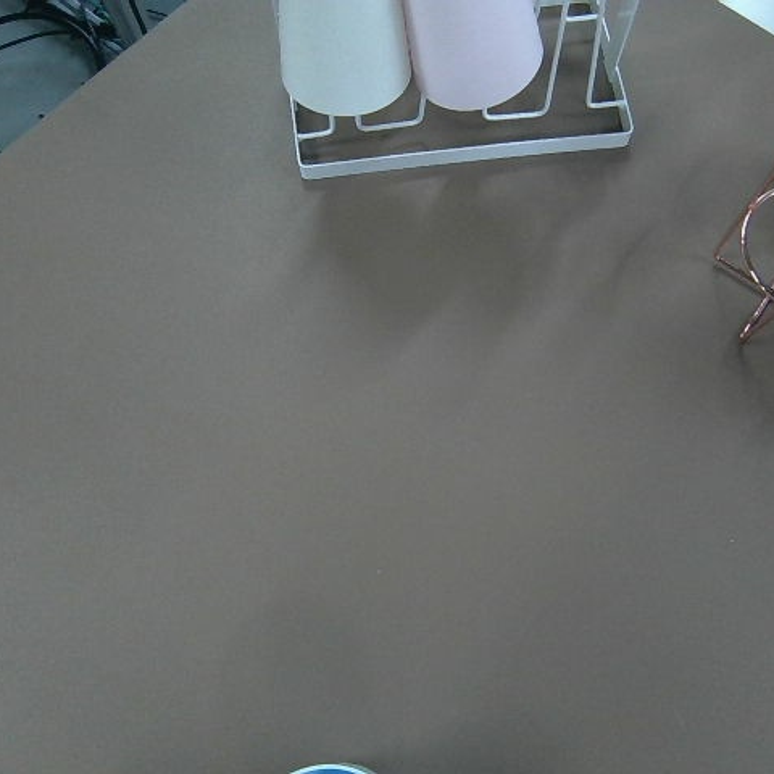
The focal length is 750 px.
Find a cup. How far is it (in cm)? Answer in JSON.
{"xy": [344, 57], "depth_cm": 38.9}
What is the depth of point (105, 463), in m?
0.433
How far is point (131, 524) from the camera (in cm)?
42.2
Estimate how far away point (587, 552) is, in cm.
42.4
